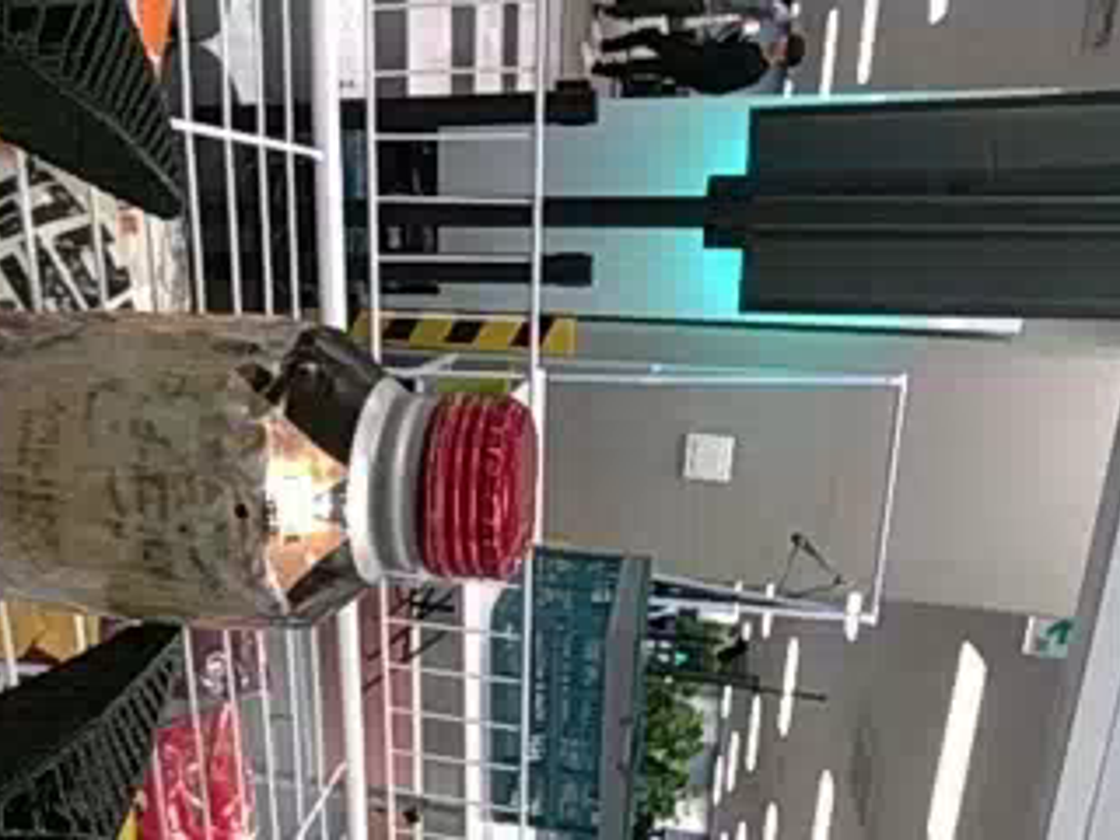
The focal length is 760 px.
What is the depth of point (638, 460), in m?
2.09
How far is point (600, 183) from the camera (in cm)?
198.1
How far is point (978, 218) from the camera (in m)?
1.12
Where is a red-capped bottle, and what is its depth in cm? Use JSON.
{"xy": [155, 467], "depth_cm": 13.4}
